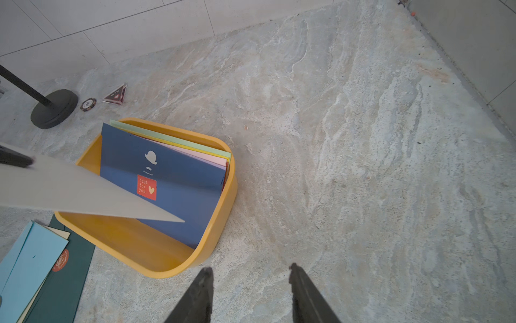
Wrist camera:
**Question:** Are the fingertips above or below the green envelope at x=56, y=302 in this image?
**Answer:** Above

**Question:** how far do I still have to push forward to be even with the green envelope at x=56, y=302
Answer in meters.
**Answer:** Roughly 0.087 m

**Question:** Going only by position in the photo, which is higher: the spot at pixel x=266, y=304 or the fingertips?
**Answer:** The fingertips

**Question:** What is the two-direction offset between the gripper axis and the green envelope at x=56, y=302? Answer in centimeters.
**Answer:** Left by 27.8 cm, then down by 18.2 cm

